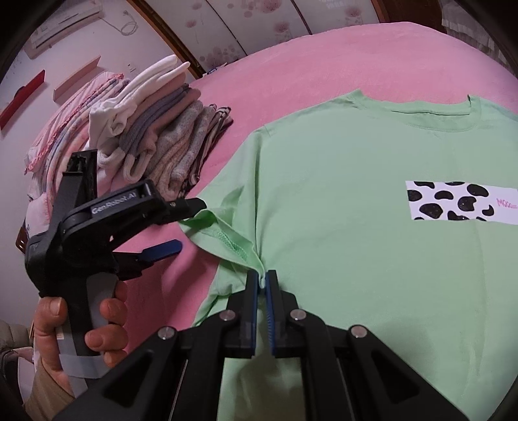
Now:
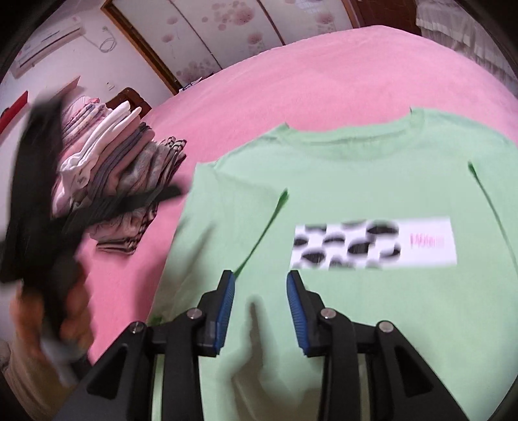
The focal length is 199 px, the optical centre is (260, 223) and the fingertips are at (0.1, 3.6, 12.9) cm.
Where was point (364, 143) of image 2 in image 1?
[439, 117]
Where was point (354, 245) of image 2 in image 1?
[461, 203]
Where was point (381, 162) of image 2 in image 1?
[459, 135]
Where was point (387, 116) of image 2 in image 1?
[450, 98]
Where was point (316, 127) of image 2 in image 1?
[390, 98]
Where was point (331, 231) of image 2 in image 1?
[439, 189]
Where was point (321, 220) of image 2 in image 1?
[426, 179]
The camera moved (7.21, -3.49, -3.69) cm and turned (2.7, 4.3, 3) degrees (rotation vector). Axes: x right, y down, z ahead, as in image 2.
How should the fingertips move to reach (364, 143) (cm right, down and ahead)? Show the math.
Match in image 1: (439, 117)
Lens distortion: too large to triangulate
Depth by eye ≈ 18.2 cm
Right of the camera ≈ 11.3 cm
Down from the camera ≈ -8.8 cm
Offset = (right, down, depth) − fingertips = (11.3, -8.8, 18.2) − (0.1, 3.6, 12.9) = (11.2, -12.4, 5.3) cm
Between the fingers? no
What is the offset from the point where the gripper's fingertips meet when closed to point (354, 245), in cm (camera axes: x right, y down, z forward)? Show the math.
Match in image 1: (461, 203)
Lens distortion: too large to triangulate
Depth by eye ≈ 13.8 cm
Right of the camera ≈ 7.1 cm
Down from the camera ≈ 1.6 cm
Offset = (right, down, depth) − fingertips = (7.1, 1.6, 13.8) − (0.1, 3.6, 12.9) = (7.0, -2.0, 0.9) cm
Between the fingers? no
